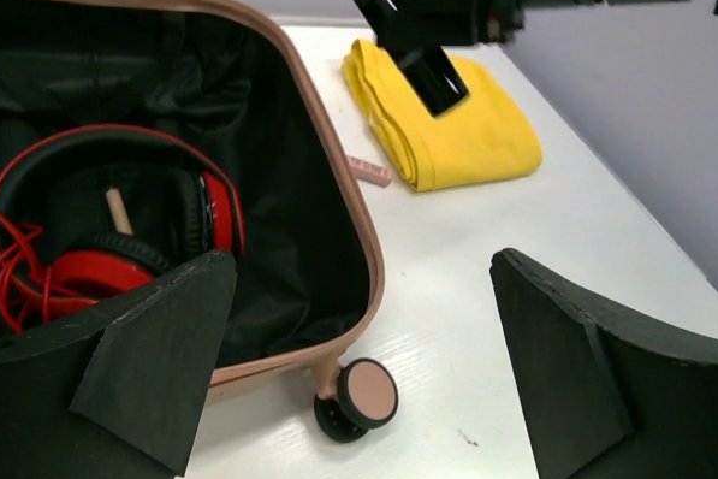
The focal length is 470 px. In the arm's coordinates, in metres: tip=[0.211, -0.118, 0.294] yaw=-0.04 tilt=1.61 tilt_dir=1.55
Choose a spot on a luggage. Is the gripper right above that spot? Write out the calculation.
Luggage: pixel (132, 90)
Going straight down, the gripper lands at: (239, 459)
Gap right in the image ≈ -0.181 m
Gap up in the image ≈ 0.326 m
Image right, in the arm's axes = (cos(yaw), sin(yaw)) = (cos(-0.04), sin(-0.04)) = (0.999, -0.040)
Image up, in the arm's axes = (-sin(yaw), cos(yaw)) = (0.040, 0.999)
Move = gap right * image right + gap up * image up = -0.181 * (0.999, -0.040) + 0.326 * (0.040, 0.999) = (-0.168, 0.333) m
Target = tip + move = (0.211, -0.118) + (-0.168, 0.333) = (0.043, 0.215) m
Length of the move = sqrt((-0.168)^2 + 0.333^2) = 0.373 m
Lined up (within 0.02 m)? 0.373 >= 0.02, so no
